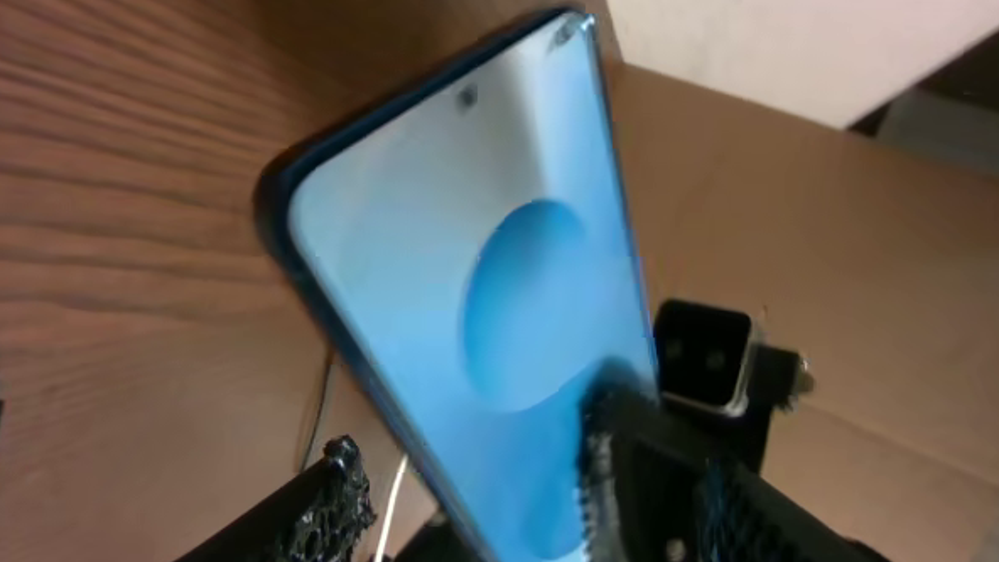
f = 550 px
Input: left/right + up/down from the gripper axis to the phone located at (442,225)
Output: Left 1.4 centimetres / up 4.3 centimetres
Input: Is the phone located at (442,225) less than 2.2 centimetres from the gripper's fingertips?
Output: No
